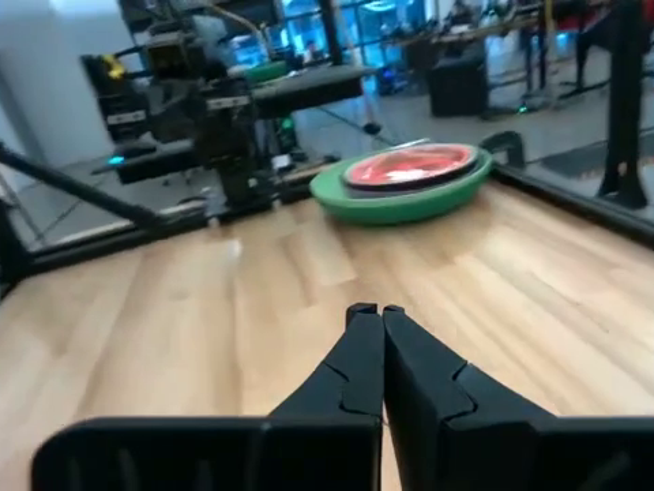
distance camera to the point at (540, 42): 447 centimeters
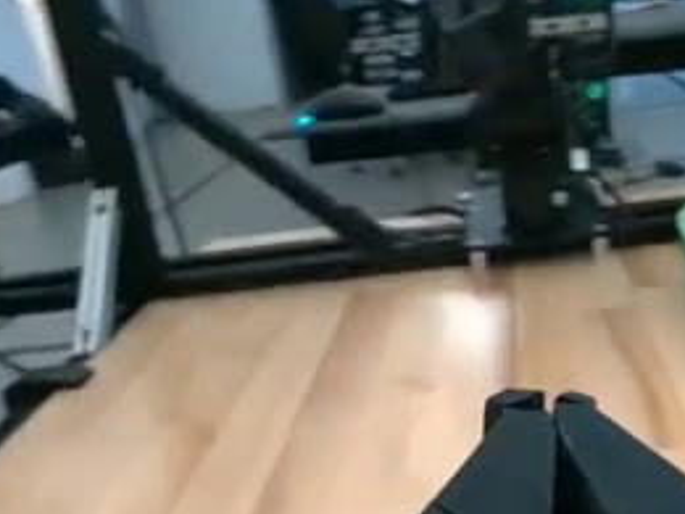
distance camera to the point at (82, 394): 63 centimeters
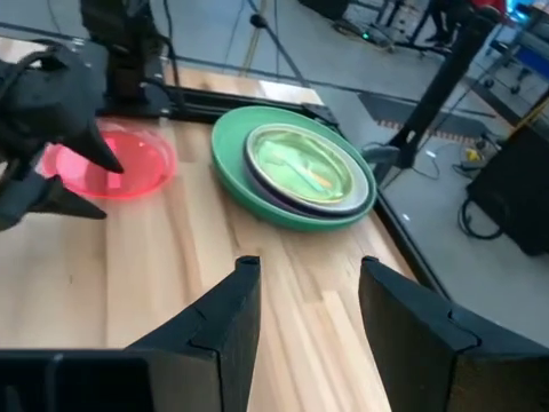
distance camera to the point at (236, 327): 7 centimeters
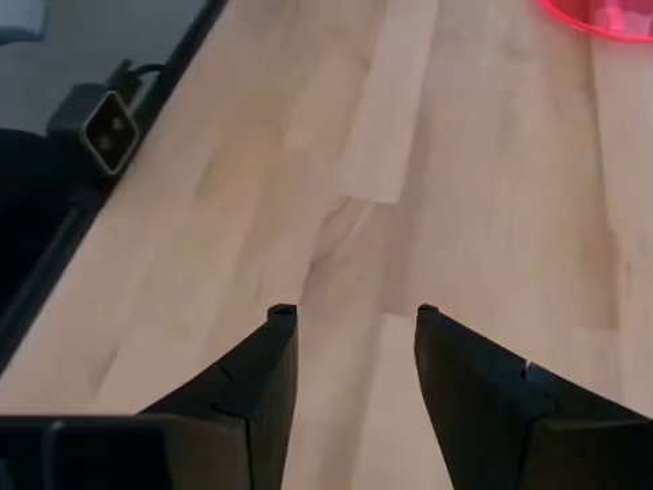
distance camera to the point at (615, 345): 25 centimeters
